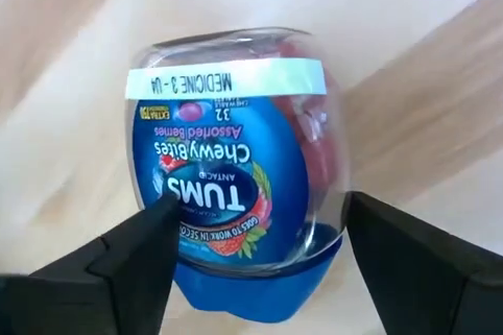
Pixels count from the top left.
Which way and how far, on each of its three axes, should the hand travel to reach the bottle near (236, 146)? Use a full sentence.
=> Shift 0.9 centimeters to the left, 2.5 centimeters up and 1.0 centimeters back.
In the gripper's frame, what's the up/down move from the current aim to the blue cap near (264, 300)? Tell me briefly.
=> You need 2.1 centimeters down.
